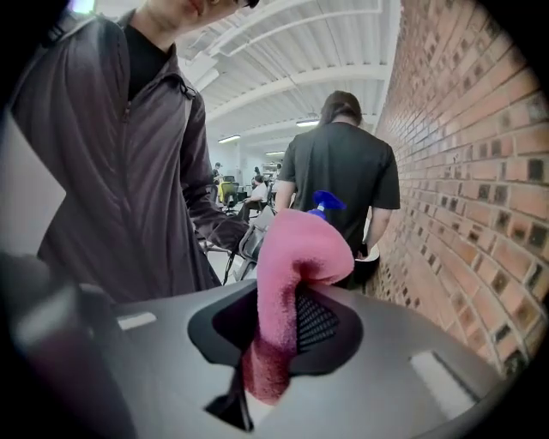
The pink cloth at (288, 282) is at a depth of 80 mm.
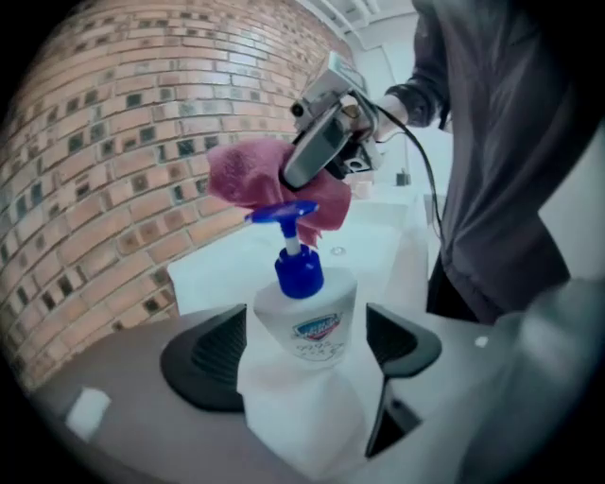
The surface at (234, 168) is at a depth of 94 mm.
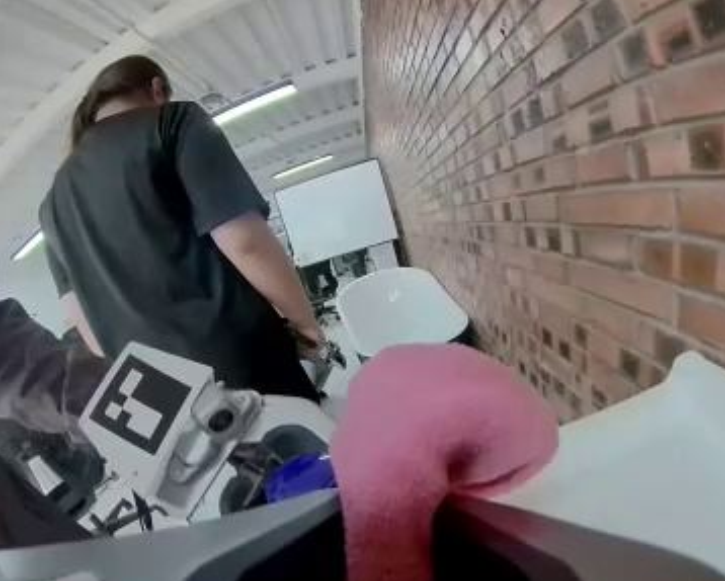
The surface at (531, 381) is at a depth of 798 mm.
